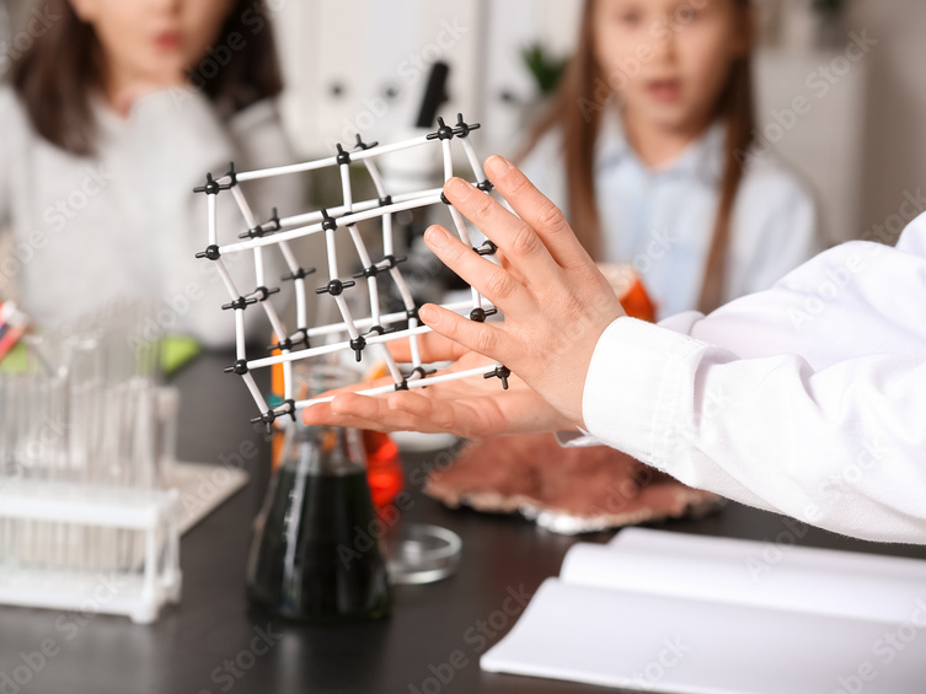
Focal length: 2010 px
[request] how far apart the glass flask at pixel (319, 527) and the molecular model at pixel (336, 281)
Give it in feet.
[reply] 0.8 feet
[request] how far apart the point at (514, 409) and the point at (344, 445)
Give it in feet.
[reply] 0.5 feet
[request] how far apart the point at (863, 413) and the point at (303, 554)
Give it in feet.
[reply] 1.3 feet
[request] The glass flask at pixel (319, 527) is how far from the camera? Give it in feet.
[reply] 4.2 feet
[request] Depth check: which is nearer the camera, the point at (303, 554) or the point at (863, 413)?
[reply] the point at (863, 413)
